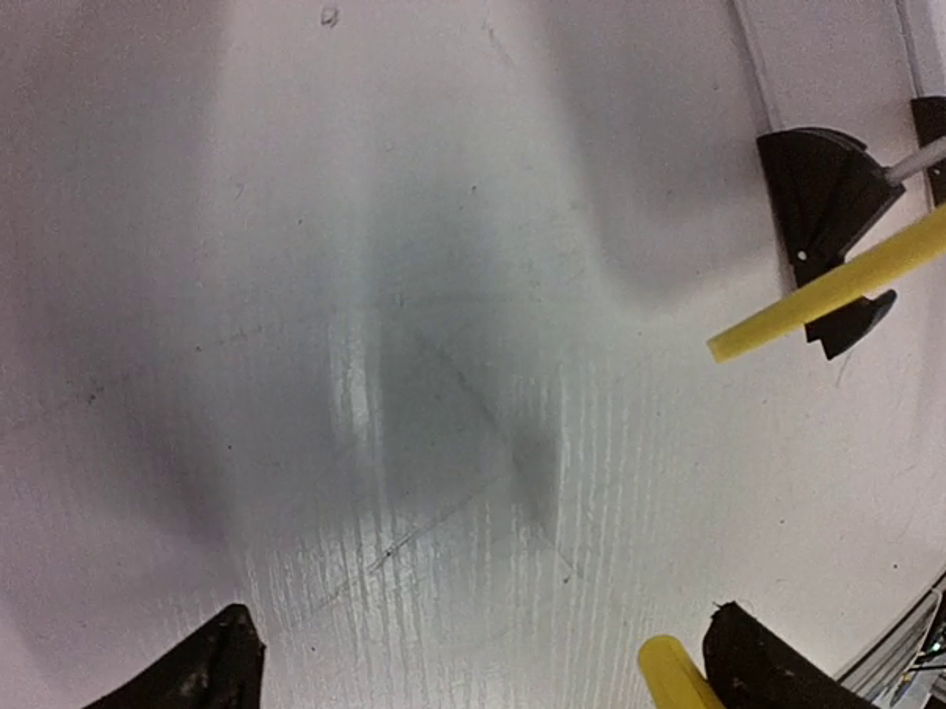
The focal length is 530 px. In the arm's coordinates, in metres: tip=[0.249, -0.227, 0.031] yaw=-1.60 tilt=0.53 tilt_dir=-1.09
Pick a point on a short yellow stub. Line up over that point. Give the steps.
Short yellow stub: pixel (676, 701)
Where the gripper would land: (425, 555)
Offset right in the picture ≈ 0.023 m
Offset up in the picture ≈ -0.005 m
Picture right, in the arm's axes = (cos(yaw), sin(yaw)) = (cos(-1.60), sin(-1.60)) = (-0.029, -1.000)
Picture up, in the arm's axes = (-sin(yaw), cos(yaw)) = (1.000, -0.029)
Move = offset right * picture right + offset up * picture up = 0.023 * (-0.029, -1.000) + (-0.005) * (1.000, -0.029) = (-0.006, -0.023) m
New position = tip + move = (0.249, -0.227) + (-0.006, -0.023) = (0.243, -0.250) m
Length of the move = sqrt((-0.006)^2 + (-0.023)^2) = 0.024 m
Lined up already (within 0.02 m)? 0.024 >= 0.02, so no
